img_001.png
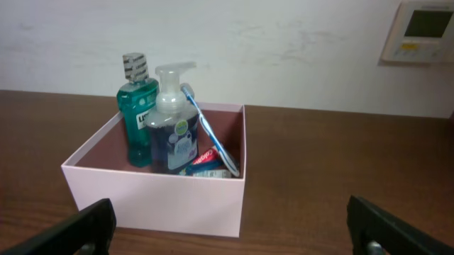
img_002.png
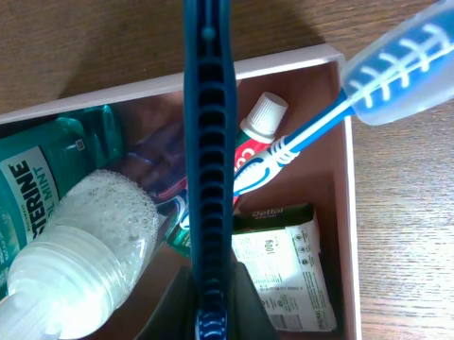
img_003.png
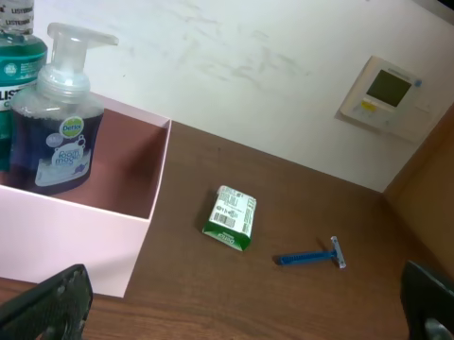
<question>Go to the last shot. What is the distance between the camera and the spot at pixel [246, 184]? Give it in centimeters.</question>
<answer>51.7 cm.</answer>
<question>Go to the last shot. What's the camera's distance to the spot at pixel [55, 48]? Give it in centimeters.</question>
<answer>26.1 cm.</answer>
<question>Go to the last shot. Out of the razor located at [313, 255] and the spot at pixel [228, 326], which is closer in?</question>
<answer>The spot at pixel [228, 326].</answer>
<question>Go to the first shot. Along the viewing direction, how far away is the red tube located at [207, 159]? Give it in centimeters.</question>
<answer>36.9 cm.</answer>
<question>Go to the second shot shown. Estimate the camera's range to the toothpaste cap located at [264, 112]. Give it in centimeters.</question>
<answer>17.1 cm.</answer>
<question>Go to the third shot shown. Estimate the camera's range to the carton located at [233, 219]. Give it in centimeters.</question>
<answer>37.1 cm.</answer>
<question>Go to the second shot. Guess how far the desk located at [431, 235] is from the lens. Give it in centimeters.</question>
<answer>19.9 cm.</answer>
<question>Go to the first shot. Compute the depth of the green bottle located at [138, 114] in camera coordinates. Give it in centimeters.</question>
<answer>33.3 cm.</answer>
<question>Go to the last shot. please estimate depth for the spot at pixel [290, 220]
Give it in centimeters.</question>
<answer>47.6 cm.</answer>
